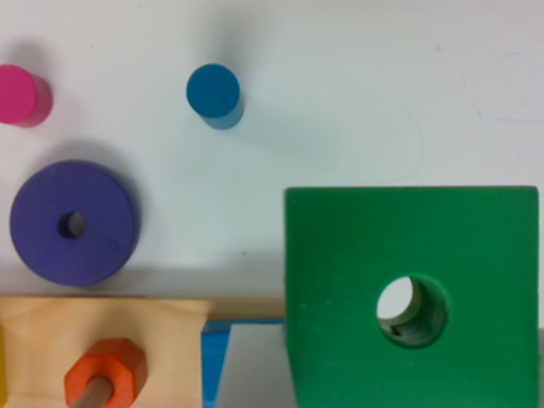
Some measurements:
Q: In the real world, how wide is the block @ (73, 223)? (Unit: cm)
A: 7.6 centimetres
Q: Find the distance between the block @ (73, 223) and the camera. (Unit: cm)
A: 34.0 centimetres
